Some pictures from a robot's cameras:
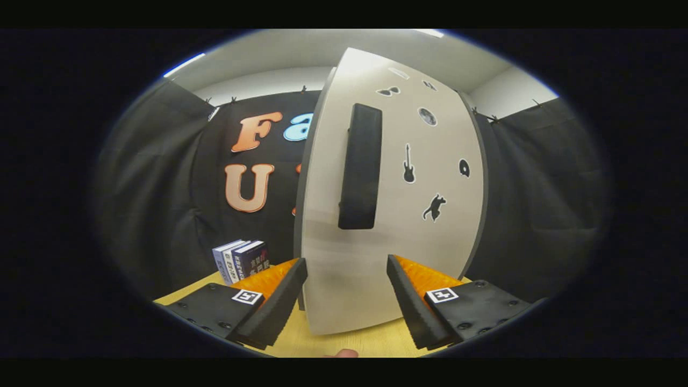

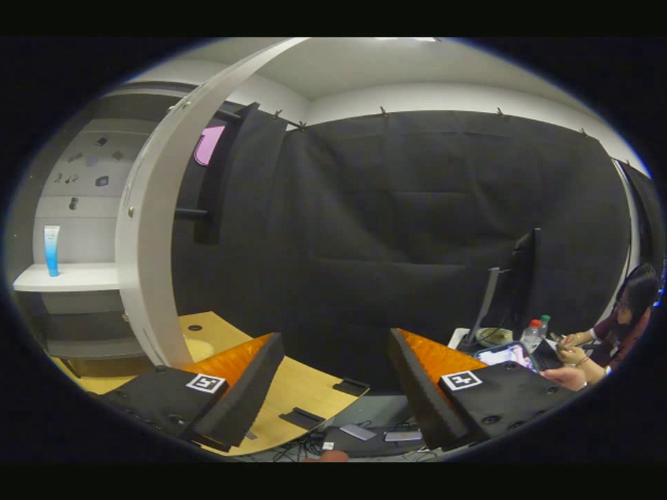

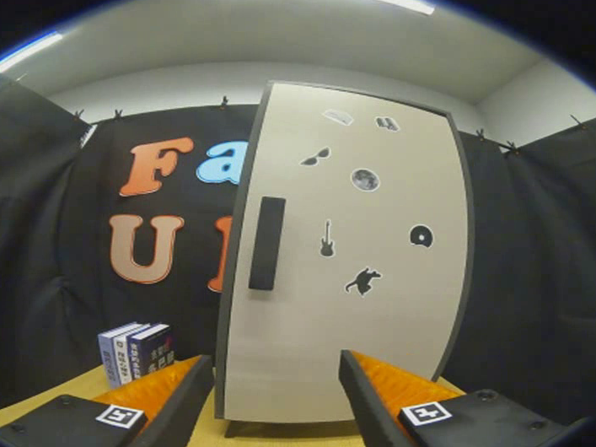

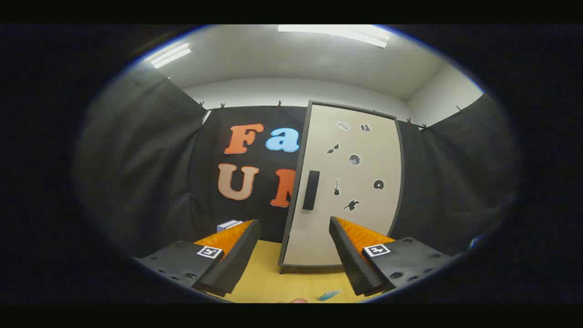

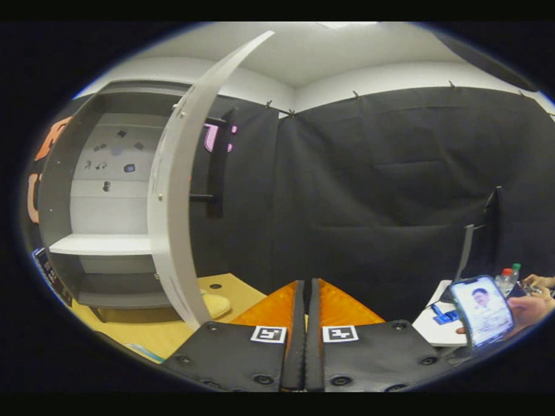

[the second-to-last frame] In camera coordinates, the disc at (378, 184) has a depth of forty-eight centimetres.
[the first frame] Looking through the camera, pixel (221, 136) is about eighty-eight centimetres away.
